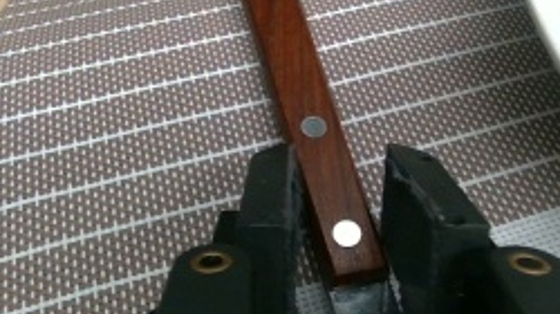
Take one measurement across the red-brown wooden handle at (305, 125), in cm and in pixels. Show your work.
Actual span ≈ 1.2 cm
Opposite edges: (284, 132), (338, 115)
Span in pixels = √((338 − 284)² + (132 − 115)²) = 57 px
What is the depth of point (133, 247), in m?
0.110
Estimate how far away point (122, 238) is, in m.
0.111
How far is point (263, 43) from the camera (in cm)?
13.0
